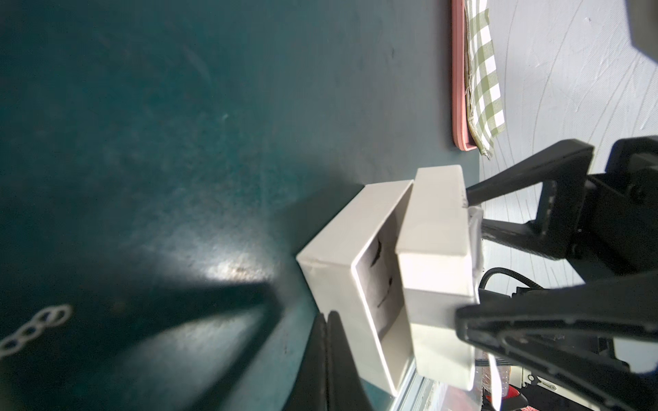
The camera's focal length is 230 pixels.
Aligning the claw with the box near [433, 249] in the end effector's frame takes 4.0 centimetres to the right and 3.3 centimetres up.
